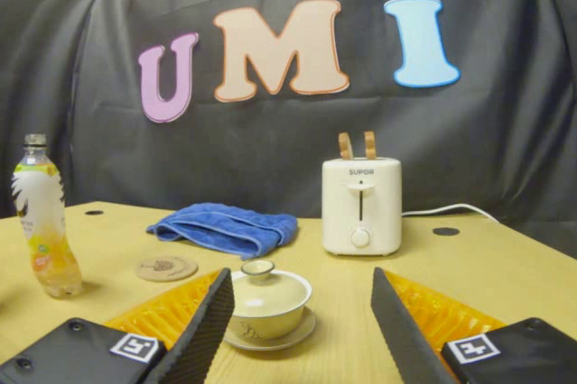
Along the image's horizontal, which way should someone push the cream teacup to move it toward the white toaster, left or right? Answer: Right
Where would you grab the round brown coaster at pixel x=167, y=268, its right or left side, to pull it out toward the nearest side edge of the image? Answer: Left
If the round brown coaster at pixel x=167, y=268 is the target, which direction of camera turn would worsen the aim, left or right? Answer: Right
If the white toaster were stacked directly on top of the cream teacup, which way would the white toaster have to shift sideways in the image: right or left? Answer: Left
With focus locked on the cream teacup, does the white toaster sit in front of the focus or behind the focus? Answer: Behind the focus
